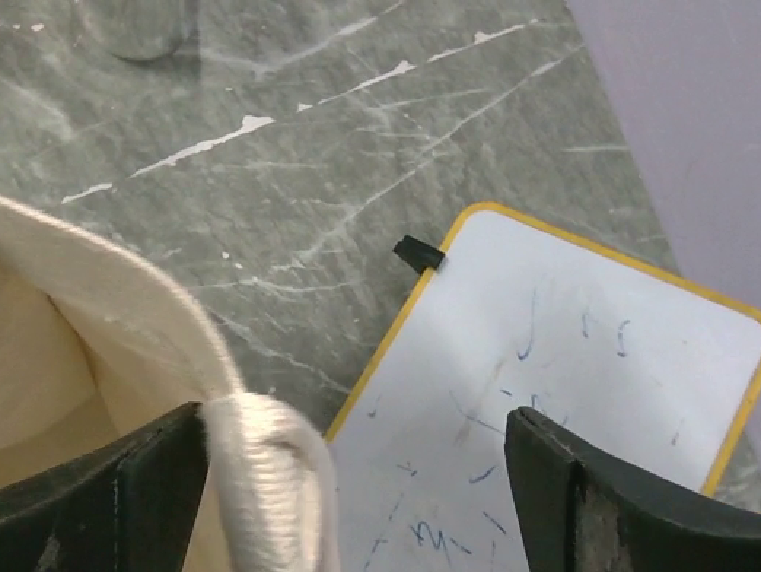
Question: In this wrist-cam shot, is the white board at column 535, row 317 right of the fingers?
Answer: yes

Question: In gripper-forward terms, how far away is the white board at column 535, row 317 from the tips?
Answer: ~0.165 metres

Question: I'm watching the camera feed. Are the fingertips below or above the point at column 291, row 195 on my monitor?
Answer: below

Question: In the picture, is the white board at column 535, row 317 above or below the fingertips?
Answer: above

